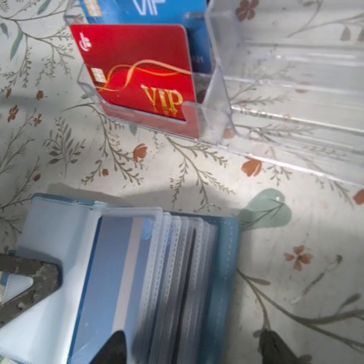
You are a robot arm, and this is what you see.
Query: What is the separation between the fingertips and the blue credit card @ 108,288?
[1] 8.1 cm
[2] 5.2 cm
Result: 2
